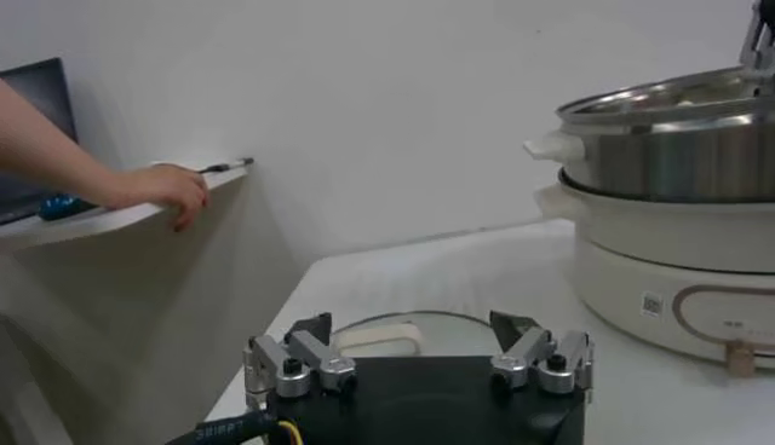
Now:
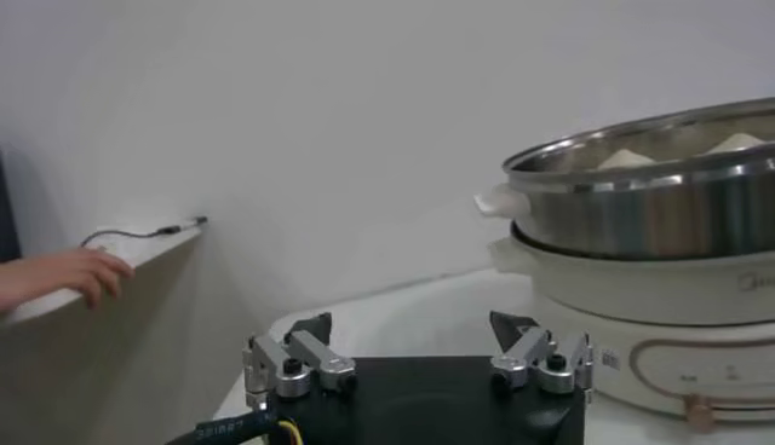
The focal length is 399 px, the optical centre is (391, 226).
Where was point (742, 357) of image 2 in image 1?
out of view
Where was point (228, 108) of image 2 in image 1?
[278, 50]
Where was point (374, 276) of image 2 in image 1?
[412, 226]
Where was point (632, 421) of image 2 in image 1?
[667, 364]
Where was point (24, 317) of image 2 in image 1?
[103, 229]
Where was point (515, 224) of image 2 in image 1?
[564, 172]
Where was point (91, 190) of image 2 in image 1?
[148, 127]
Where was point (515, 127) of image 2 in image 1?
[567, 81]
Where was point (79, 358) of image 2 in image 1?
[135, 285]
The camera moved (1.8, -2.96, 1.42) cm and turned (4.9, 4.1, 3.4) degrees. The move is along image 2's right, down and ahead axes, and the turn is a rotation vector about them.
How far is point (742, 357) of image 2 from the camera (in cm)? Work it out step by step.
In image 1: out of view, so can't triangulate
Estimated depth ≈ 28.7 cm
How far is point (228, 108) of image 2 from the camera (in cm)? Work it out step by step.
In image 1: (278, 50)
Lens distortion: small
With the camera's turn undone = (278, 50) rotated by (-4.9, -4.1, -3.4) degrees = (241, 93)
Shift in y = 93 - 108 = -15 px
Pixels from centre = 93 - 226 = -133 px
Depth = (focal length × move down - pixels from centre × move ahead) / shift = (399 × (-2.96) - (-133) × 1.42) / (-15) = (-1181.04 - (-188.86)) / (-15) = -992.18 / (-15) = 66.1 cm
